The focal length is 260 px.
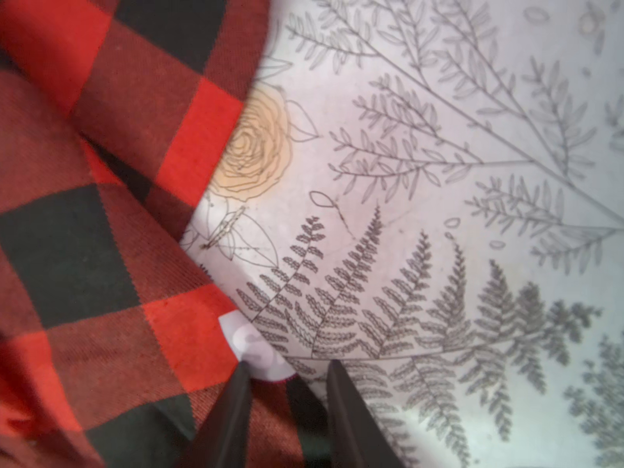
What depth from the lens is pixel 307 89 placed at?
0.303 feet

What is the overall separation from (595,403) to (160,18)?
199mm

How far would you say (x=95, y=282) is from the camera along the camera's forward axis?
0.248ft

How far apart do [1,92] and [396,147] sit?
121 millimetres

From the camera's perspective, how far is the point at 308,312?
99 mm

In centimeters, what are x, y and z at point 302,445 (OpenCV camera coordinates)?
(-0.4, 6.8, 9.2)

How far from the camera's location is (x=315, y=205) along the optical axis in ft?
0.31

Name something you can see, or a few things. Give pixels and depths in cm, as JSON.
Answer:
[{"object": "tag", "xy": [254, 344], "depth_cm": 8.8}]

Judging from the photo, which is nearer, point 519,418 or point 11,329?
point 11,329

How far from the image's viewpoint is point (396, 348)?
0.331ft

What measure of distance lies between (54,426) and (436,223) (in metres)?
0.15

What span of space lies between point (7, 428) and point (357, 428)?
0.12 metres

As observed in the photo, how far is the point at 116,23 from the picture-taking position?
8.3 centimetres

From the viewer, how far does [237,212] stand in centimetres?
9.5

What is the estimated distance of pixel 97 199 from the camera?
0.238 ft

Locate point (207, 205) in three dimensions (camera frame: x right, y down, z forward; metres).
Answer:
(-0.039, -0.010, 0.094)

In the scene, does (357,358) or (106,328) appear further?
(357,358)
